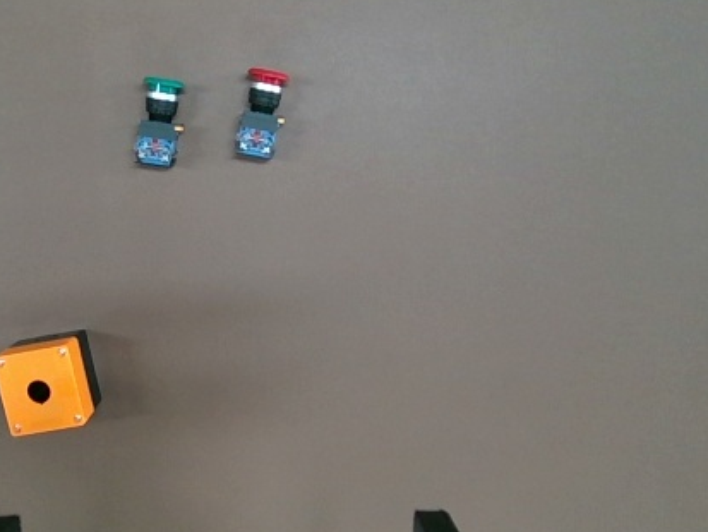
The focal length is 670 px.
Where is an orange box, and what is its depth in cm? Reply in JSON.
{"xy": [47, 381], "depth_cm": 60.3}
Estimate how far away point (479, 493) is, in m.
0.682
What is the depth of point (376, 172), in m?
0.628
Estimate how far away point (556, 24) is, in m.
0.602
